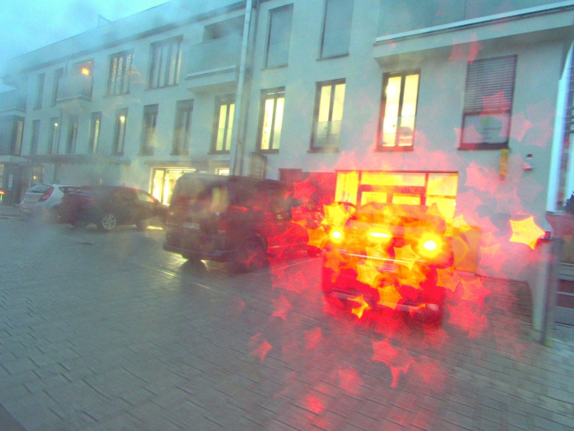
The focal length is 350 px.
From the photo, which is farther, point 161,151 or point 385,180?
point 161,151

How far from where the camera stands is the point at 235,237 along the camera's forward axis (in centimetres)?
699

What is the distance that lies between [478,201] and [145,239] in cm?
995

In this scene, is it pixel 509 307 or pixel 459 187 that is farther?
pixel 459 187

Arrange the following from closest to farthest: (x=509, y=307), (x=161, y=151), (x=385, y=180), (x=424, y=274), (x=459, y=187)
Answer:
(x=424, y=274), (x=509, y=307), (x=459, y=187), (x=385, y=180), (x=161, y=151)

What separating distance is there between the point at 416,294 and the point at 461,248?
5.65 m

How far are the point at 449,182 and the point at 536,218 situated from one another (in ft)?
7.90

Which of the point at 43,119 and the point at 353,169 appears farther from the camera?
the point at 43,119

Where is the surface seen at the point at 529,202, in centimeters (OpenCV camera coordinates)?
(625, -31, 899)

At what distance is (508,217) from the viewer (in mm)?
9207

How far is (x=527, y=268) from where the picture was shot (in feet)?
29.2

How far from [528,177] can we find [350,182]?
5147mm

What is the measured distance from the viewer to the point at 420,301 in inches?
181

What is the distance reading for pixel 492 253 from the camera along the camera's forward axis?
936 cm

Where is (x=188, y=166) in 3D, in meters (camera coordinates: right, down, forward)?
(-4.42, -2.10, 16.14)

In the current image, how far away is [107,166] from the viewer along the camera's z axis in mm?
19738

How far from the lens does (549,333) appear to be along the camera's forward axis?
4764 millimetres

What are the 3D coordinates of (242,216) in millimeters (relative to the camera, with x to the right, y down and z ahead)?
(-897, 12, 7174)

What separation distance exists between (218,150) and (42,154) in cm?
1602

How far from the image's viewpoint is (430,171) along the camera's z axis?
1038 cm

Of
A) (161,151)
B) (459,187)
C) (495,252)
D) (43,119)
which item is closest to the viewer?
(495,252)

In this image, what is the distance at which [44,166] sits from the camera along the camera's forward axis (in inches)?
936

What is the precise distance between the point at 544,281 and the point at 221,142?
41.4 feet
